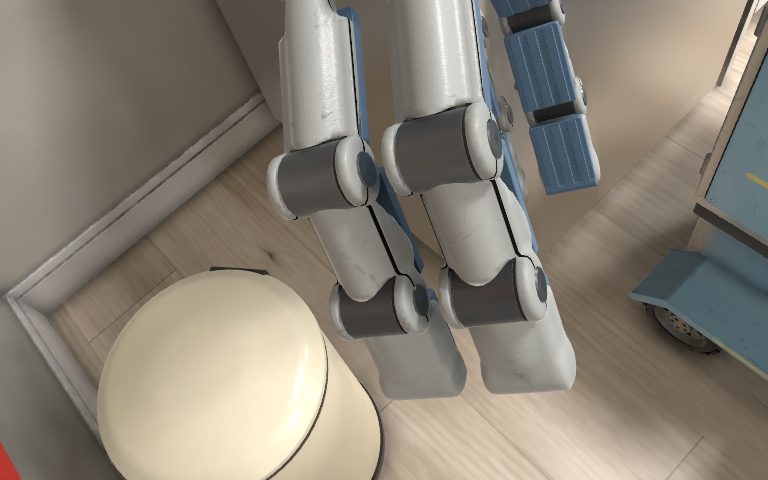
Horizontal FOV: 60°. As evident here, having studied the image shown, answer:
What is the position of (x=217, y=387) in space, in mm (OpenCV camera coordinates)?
(-164, 145, 649)

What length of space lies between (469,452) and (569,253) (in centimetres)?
35.7

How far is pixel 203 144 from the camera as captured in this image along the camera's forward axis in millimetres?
1215

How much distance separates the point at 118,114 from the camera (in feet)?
3.477

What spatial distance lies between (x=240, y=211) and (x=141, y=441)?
2.086ft

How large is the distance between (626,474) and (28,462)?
74.7cm

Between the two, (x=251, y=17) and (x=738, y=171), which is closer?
(x=738, y=171)

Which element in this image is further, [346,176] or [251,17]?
[251,17]

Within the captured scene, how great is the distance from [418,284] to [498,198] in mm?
31

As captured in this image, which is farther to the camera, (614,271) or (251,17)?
(614,271)

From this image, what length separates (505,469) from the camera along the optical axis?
0.932m

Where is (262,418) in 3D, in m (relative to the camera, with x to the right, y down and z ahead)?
(-0.117, 0.172, 0.637)

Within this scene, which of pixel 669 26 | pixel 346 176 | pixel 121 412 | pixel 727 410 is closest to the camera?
pixel 346 176

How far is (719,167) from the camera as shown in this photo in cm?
71.0

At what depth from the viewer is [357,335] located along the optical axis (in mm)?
155

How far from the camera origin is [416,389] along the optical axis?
0.165m

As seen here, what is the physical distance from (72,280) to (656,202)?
3.356ft

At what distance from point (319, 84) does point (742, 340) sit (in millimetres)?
825

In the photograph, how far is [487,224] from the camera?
0.433 ft

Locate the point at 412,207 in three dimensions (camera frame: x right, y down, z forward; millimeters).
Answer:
(43, -49, 997)

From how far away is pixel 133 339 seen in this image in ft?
2.311

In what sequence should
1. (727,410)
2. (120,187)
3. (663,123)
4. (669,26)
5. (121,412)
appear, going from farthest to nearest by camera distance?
1. (120,187)
2. (663,123)
3. (727,410)
4. (669,26)
5. (121,412)

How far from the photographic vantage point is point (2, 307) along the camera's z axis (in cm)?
106.9
